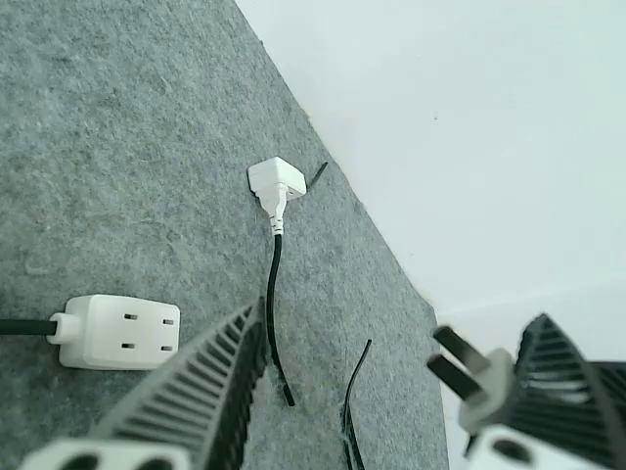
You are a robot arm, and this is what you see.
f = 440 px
1. how long the outlet socket located at 123,332 in real life
Reply in plain English.
The actual length of the outlet socket located at 123,332 is close to 5.2 centimetres.
2. Teleop here, how wide is the outlet socket located at 123,332 so I can set the jaws? Reply in plain English.
Width-wise, the outlet socket located at 123,332 comes in at 2.9 centimetres.
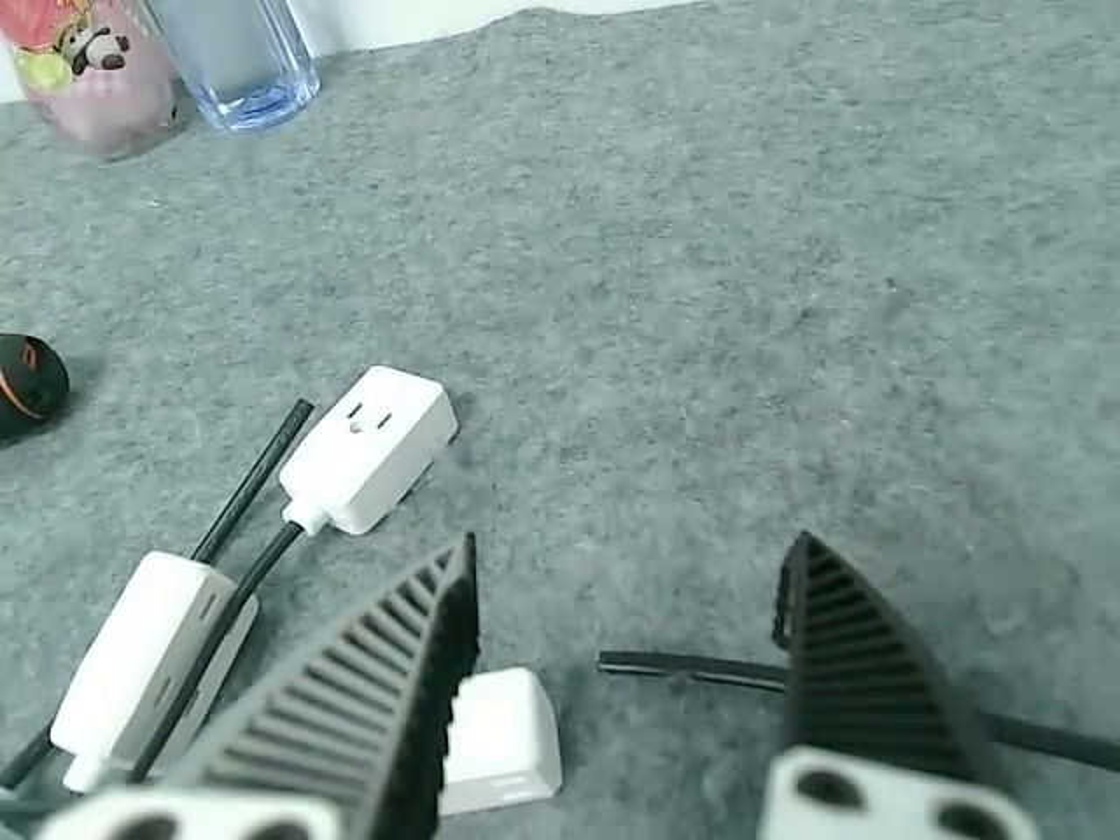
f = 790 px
3. how long the socket located at 370,447 in real life
Reply in plain English.
The actual length of the socket located at 370,447 is close to 5.5 centimetres.
4. Teleop here, how wide is the socket located at 370,447 so I can set the jaws? Reply in plain English.
Width-wise, the socket located at 370,447 comes in at 3.3 centimetres.
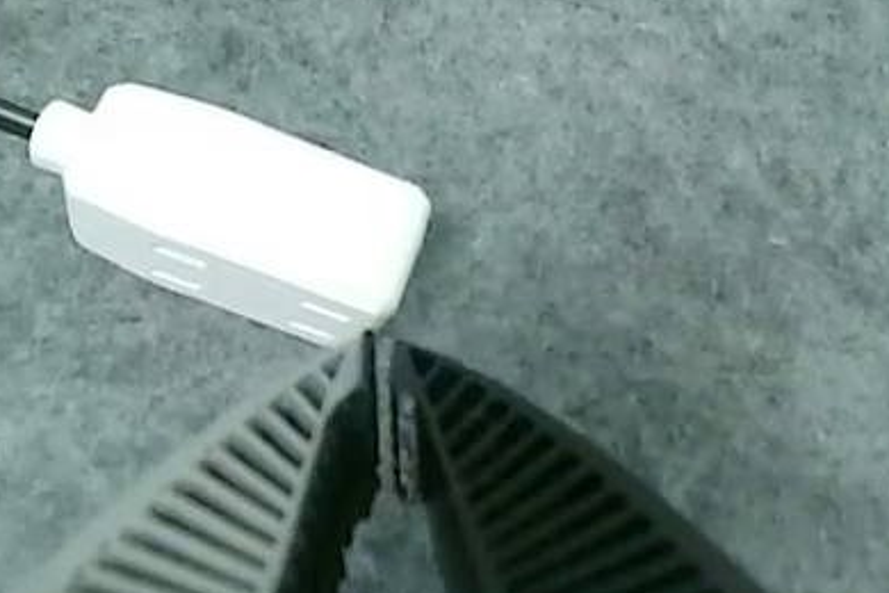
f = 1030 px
5. how long the white socket block located at 242,208 in real life
Reply in plain English.
The actual length of the white socket block located at 242,208 is close to 5.8 centimetres.
